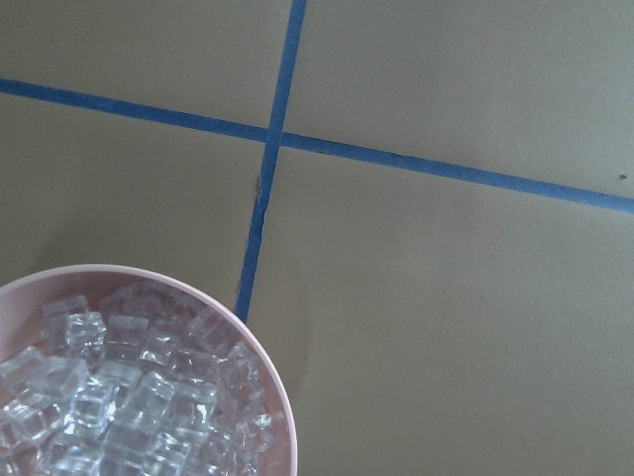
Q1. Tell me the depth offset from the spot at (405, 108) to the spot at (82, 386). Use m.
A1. -0.067 meters

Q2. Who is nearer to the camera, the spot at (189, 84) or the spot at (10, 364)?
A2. The spot at (10, 364)

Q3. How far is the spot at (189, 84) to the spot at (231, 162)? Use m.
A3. 0.062 meters

